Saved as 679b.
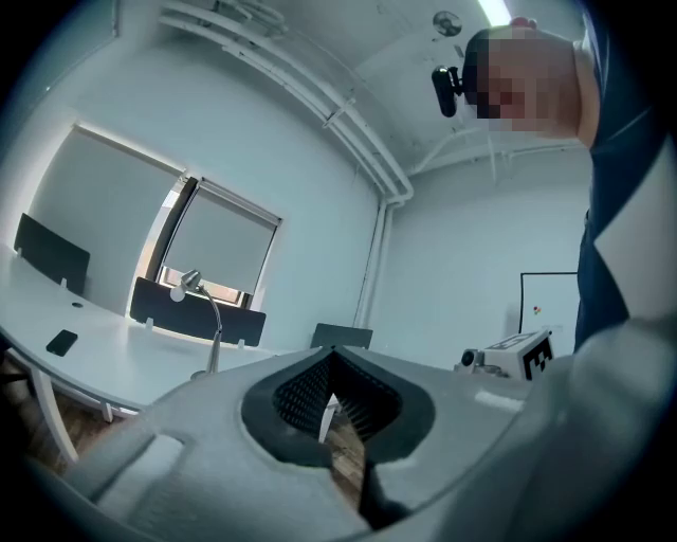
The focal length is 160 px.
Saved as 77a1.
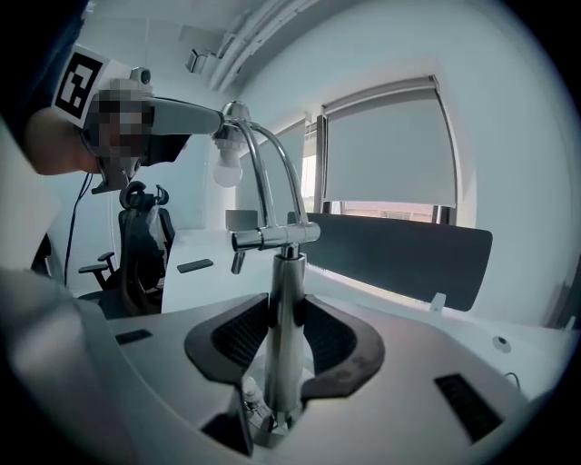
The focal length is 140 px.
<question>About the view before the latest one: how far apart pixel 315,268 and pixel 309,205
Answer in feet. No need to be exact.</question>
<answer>About 2 ft</answer>
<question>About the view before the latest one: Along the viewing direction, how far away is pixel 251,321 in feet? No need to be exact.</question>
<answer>About 3 ft</answer>
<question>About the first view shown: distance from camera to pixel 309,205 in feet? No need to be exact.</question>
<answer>About 5 ft</answer>
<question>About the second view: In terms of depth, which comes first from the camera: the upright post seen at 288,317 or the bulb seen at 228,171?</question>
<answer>The upright post</answer>
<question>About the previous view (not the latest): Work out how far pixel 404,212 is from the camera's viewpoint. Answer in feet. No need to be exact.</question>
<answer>About 7 ft</answer>
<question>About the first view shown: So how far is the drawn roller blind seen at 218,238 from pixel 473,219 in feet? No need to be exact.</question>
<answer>About 8 ft</answer>
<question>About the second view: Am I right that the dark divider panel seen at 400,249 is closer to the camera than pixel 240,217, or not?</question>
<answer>Yes</answer>
